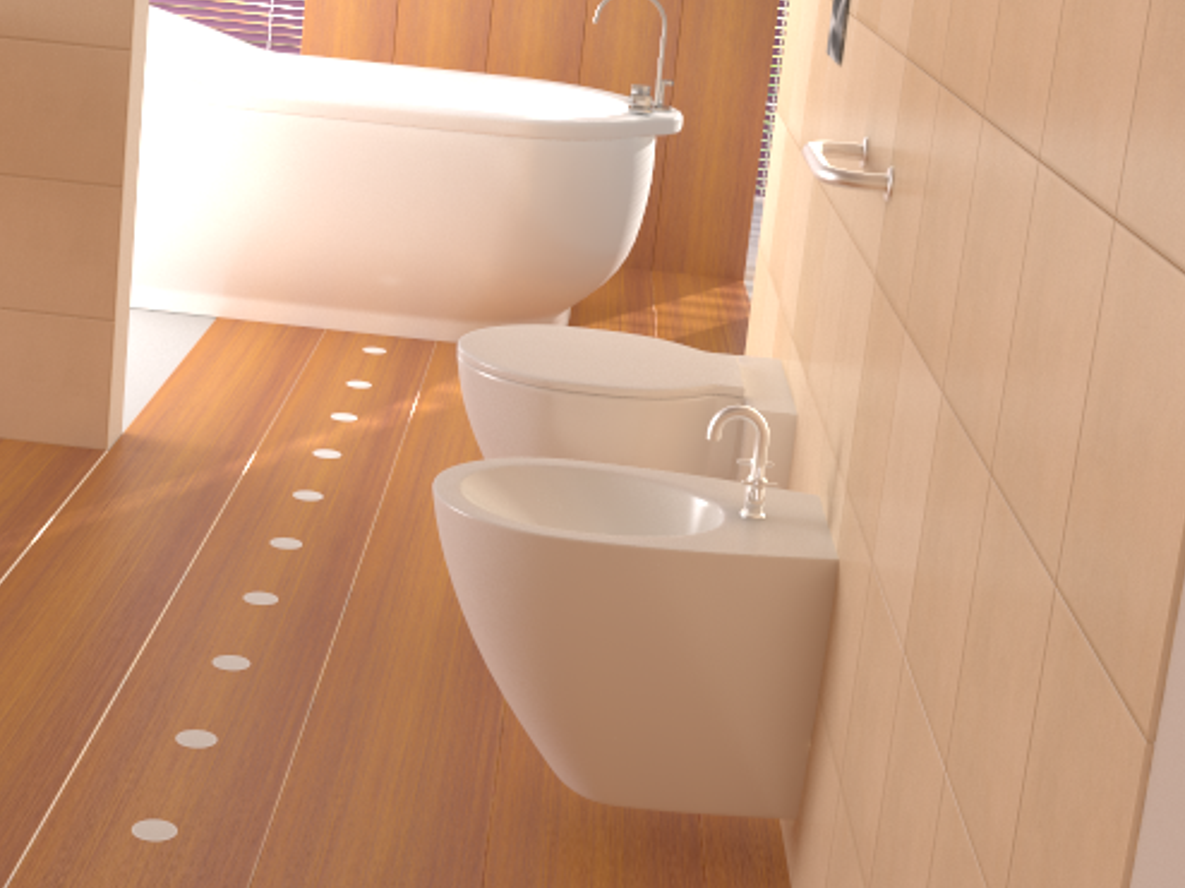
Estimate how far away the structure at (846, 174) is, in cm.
264.1
